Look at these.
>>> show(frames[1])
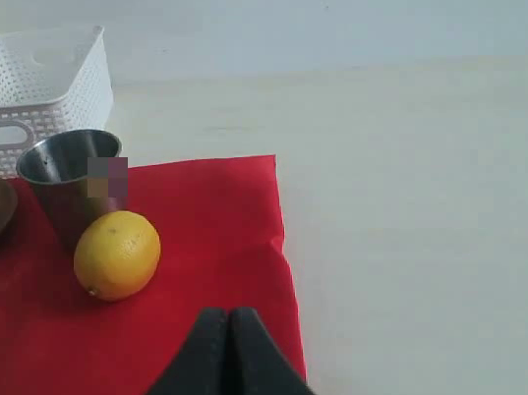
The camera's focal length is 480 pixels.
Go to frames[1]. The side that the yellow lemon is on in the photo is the left.
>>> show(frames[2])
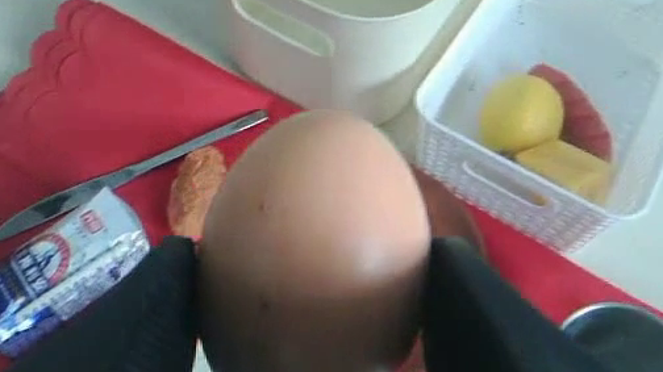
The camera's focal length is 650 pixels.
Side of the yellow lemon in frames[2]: right.
